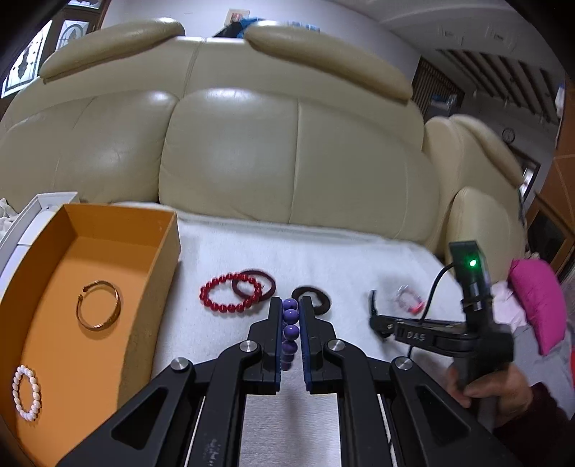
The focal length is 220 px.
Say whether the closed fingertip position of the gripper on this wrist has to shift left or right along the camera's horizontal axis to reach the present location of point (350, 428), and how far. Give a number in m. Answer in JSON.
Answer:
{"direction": "right", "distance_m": 0.016}

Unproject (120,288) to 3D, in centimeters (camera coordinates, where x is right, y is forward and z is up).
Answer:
(-19.2, 19.8, -4.8)

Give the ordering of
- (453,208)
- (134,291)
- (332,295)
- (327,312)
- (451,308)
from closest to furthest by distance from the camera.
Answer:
(134,291) → (327,312) → (332,295) → (451,308) → (453,208)

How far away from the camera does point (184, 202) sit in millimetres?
353

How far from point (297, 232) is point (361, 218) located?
0.457ft

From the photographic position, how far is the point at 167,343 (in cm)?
17.9

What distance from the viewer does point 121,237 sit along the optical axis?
24.1 centimetres

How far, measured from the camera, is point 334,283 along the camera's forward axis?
0.305m

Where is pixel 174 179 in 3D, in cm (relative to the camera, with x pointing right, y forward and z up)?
(-20.1, 34.5, 12.1)

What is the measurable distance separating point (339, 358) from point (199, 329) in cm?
17.7

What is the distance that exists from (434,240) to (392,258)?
32.7cm

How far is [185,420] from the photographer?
47 mm

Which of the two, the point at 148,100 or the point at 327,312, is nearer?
the point at 327,312

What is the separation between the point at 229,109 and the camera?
34.6cm

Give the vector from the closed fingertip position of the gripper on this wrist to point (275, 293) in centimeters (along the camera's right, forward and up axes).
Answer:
(-1.4, 13.5, -2.2)

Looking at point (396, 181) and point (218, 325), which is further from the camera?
point (396, 181)

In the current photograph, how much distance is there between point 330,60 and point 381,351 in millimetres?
627

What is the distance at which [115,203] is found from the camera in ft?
1.036

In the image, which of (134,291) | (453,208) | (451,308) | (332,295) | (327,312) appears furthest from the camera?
(453,208)

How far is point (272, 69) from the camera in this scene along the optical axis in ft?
1.330

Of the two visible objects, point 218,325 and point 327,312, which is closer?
point 218,325

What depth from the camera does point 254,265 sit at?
0.296 m

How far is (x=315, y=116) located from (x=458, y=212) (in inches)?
19.02

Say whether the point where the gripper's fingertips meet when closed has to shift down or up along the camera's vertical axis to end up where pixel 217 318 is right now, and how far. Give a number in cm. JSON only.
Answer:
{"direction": "down", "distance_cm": 4.1}

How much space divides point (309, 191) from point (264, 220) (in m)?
0.092

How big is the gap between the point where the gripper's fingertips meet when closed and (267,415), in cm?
11.7

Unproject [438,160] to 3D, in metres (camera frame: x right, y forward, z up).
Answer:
(0.491, 0.554, 0.282)
